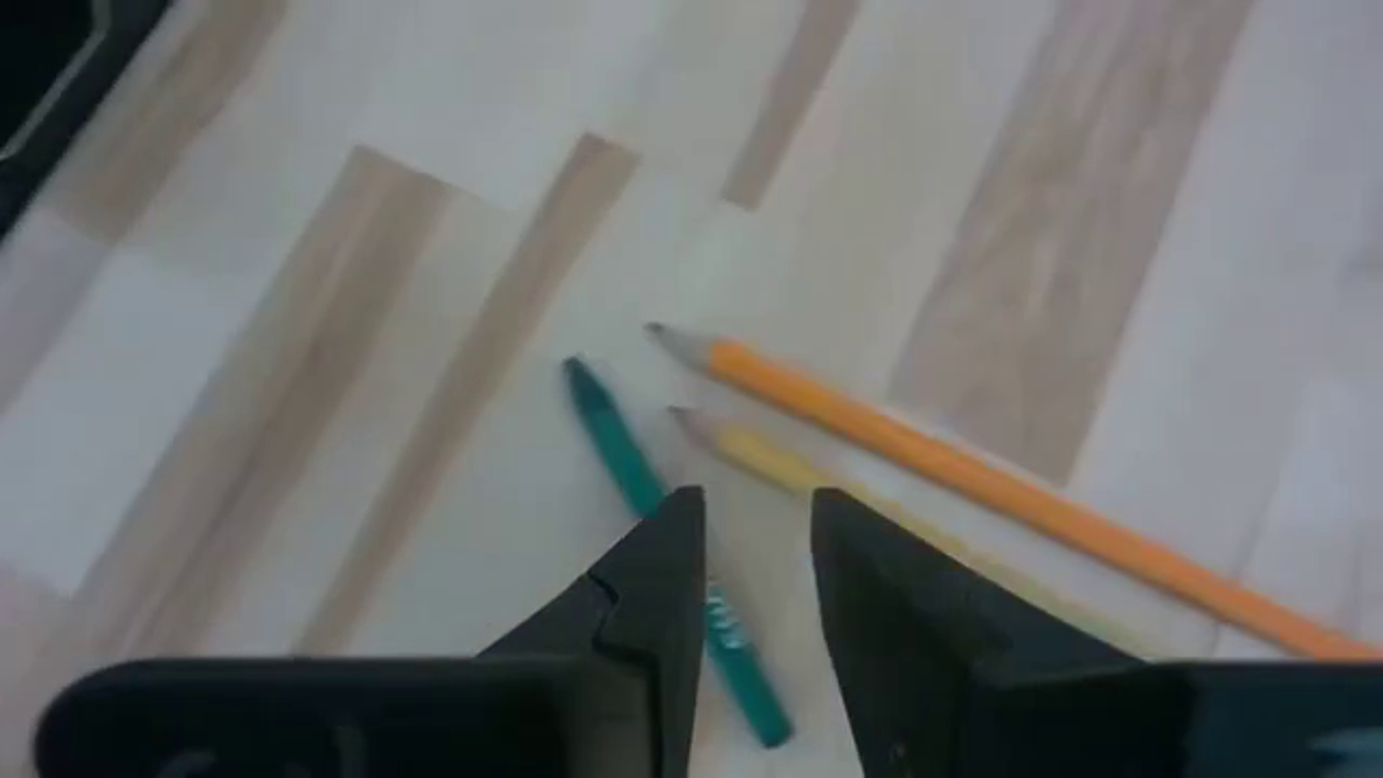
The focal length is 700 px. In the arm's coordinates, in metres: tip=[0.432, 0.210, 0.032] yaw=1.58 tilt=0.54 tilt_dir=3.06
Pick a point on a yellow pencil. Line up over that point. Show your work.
Yellow pencil: at (731, 441)
Going straight down, the gripper lands at: (729, 515)
Offset right in the image ≈ 0.000 m
Offset up in the image ≈ 0.016 m
Image right, in the arm's axes = (cos(yaw), sin(yaw)) = (cos(1.58), sin(1.58)) = (-0.009, 1.000)
Image up, in the arm's axes = (-sin(yaw), cos(yaw)) = (-1.000, -0.009)
Move = offset right × image right + offset up × image up = 0.000 × (-0.009, 1.000) + 0.016 × (-1.000, -0.009) = (-0.016, 0.000) m
Target = tip + move = (0.432, 0.210) + (-0.016, 0.000) = (0.416, 0.210) m
Distance to move = √((-0.016)² + 0.000²) = 0.016 m
Already lined up (within 0.02 m)? 0.016 < 0.02, so yes
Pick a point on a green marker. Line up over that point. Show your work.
Green marker: at (627, 463)
Going straight down, the gripper lands at: (729, 515)
Offset right in the image ≈ -0.022 m
Offset up in the image ≈ 0.011 m
Image right, in the arm's axes = (cos(yaw), sin(yaw)) = (cos(1.58), sin(1.58)) = (-0.009, 1.000)
Image up, in the arm's axes = (-sin(yaw), cos(yaw)) = (-1.000, -0.009)
Move = offset right × image right + offset up × image up = -0.022 × (-0.009, 1.000) + 0.011 × (-1.000, -0.009) = (-0.011, -0.022) m
Target = tip + move = (0.432, 0.210) + (-0.011, -0.022) = (0.421, 0.188) m
Distance to move = √((-0.011)² + (-0.022)²) = 0.025 m
Already lined up (within 0.02 m)? 0.025 ≥ 0.02, so no
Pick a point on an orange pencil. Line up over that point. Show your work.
Orange pencil: at (722, 357)
Going straight down, the gripper lands at: (729, 515)
Offset right in the image ≈ -0.002 m
Offset up in the image ≈ 0.035 m
Image right, in the arm's axes = (cos(yaw), sin(yaw)) = (cos(1.58), sin(1.58)) = (-0.009, 1.000)
Image up, in the arm's axes = (-sin(yaw), cos(yaw)) = (-1.000, -0.009)
Move = offset right × image right + offset up × image up = -0.002 × (-0.009, 1.000) + 0.035 × (-1.000, -0.009) = (-0.035, -0.002) m
Target = tip + move = (0.432, 0.210) + (-0.035, -0.002) = (0.397, 0.208) m
Distance to move = √((-0.035)² + (-0.002)²) = 0.035 m
Already lined up (within 0.02 m)? 0.035 ≥ 0.02, so no
